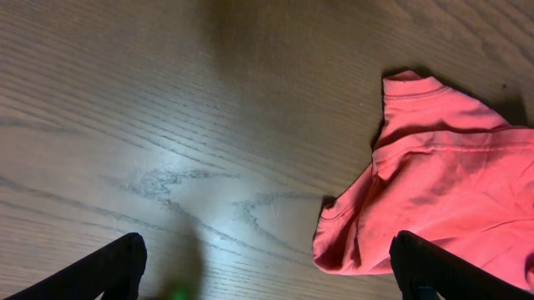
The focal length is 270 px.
the red fabric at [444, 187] lateral position vs fingertips: Right by 6.3 inches
approach-axis distance from the gripper tips to the red fabric: 5.3 inches
